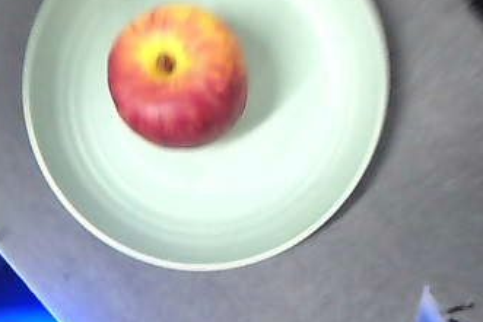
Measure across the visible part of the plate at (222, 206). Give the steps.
Physical span ≈ 20.0 cm
Opposite edges: (24, 83), (387, 83)
Span in pixels = 387 − 24 = 363 px
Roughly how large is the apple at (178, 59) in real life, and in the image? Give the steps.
Physical span ≈ 6.9 cm
Opposite edges: (178, 3), (178, 146)
Span in pixels = 146 − 3 = 143 px
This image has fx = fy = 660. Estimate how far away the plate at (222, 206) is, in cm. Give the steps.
Distance = focal length × physical span / span in pixels = 660 × 20.0 / 363 = 36.4 cm
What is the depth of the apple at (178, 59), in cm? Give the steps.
Distance = focal length × physical span / span in pixels = 660 × 6.9 / 143 = 31.8 cm
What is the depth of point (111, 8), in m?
0.38
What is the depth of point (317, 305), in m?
0.38
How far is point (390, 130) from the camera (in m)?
0.38
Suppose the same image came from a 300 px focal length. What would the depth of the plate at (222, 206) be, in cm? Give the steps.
Distance = focal length × physical span / span in pixels = 300 × 20.0 / 363 = 16.5 cm
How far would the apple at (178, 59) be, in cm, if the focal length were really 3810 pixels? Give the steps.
Distance = focal length × physical span / span in pixels = 3810 × 6.9 / 143 = 183.8 cm
